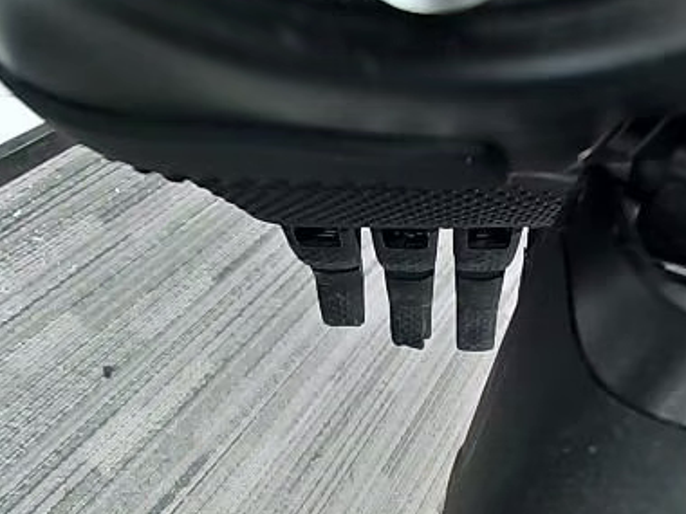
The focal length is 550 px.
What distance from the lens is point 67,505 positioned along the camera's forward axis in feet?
1.882

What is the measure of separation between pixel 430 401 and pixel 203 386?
362 mm

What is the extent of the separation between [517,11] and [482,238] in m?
0.077

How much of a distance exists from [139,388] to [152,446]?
64mm

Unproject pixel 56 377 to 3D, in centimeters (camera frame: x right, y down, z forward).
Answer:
(-27.9, 12.5, 60.6)

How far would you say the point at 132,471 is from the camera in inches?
24.10

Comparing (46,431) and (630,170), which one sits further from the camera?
(46,431)

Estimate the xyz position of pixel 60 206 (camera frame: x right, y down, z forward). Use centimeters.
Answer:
(-28.9, -4.8, 66.2)

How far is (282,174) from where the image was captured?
6.9cm

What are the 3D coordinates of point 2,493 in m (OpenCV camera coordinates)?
(-0.307, 0.220, 0.553)

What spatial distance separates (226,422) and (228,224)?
25.2 cm

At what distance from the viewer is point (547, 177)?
6.2 centimetres

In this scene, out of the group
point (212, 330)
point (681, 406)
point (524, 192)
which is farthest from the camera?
point (212, 330)

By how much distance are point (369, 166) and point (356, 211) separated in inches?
0.95

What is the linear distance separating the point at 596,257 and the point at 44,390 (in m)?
0.644

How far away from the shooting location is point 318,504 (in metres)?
0.708

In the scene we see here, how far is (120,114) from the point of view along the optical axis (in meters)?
0.064

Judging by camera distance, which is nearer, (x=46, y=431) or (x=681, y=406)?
(x=681, y=406)

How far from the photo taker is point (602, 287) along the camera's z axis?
5.0 centimetres

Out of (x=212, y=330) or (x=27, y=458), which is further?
(x=212, y=330)

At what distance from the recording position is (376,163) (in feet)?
0.207

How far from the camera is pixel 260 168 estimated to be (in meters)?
0.068

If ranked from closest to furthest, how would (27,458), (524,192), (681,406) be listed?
(681,406) → (524,192) → (27,458)
